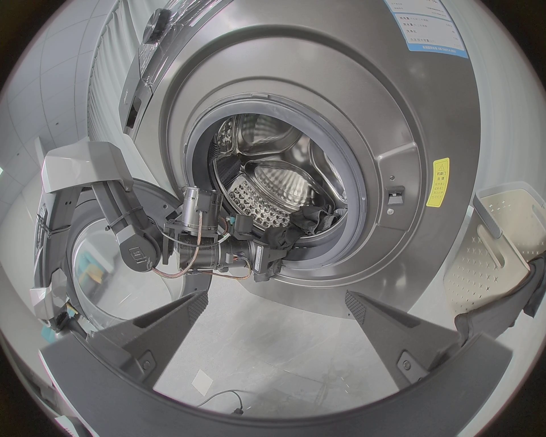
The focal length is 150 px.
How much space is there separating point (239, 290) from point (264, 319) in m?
0.220

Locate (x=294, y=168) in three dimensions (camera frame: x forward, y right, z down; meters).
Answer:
(0.474, 0.071, -0.165)

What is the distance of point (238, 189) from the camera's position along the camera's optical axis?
0.532 metres

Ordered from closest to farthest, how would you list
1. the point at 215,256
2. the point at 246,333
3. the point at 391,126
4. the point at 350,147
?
the point at 391,126, the point at 350,147, the point at 215,256, the point at 246,333

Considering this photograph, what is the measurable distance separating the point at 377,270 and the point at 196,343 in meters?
0.783

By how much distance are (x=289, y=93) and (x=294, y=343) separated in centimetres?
63.0

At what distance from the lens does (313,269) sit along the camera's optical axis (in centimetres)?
28.9

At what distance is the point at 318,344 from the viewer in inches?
14.96

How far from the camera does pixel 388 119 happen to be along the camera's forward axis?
0.305 feet

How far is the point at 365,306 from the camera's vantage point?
68mm

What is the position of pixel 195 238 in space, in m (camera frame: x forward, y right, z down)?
(0.196, -0.111, 0.029)

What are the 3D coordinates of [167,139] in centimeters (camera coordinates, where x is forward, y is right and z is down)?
(22.2, -20.1, -15.0)

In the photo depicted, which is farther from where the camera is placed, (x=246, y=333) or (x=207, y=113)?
(x=246, y=333)

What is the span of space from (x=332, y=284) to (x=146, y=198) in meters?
0.442

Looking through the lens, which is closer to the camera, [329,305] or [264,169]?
[329,305]

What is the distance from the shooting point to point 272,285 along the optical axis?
0.439 m

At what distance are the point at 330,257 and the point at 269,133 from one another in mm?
412

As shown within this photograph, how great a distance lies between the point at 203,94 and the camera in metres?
0.146

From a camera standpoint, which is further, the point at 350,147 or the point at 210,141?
the point at 210,141

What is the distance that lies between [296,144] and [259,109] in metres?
0.313

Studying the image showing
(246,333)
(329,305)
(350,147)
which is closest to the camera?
(350,147)

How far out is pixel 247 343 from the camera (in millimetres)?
461

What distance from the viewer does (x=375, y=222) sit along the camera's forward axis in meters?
0.165
